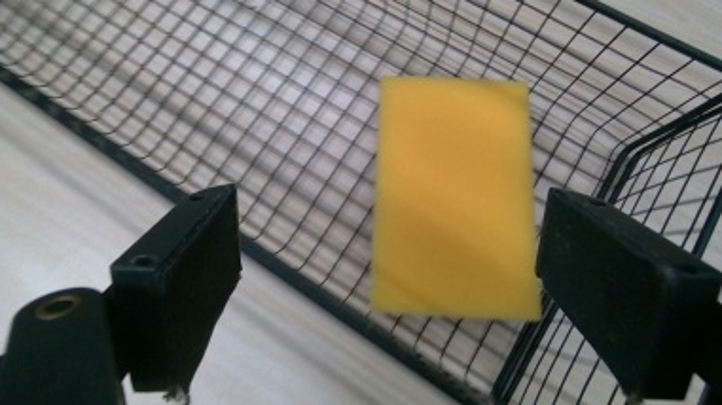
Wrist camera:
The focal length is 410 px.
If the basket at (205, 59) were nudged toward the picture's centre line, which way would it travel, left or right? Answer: right
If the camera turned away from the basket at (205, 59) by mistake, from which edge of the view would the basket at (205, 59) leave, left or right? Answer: left
